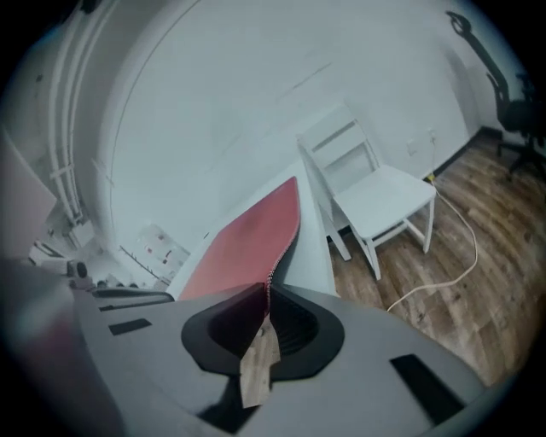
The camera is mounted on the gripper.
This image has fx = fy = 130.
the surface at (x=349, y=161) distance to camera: 69.4 cm.
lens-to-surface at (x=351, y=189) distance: 69.7 cm.
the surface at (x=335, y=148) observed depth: 63.1 cm.
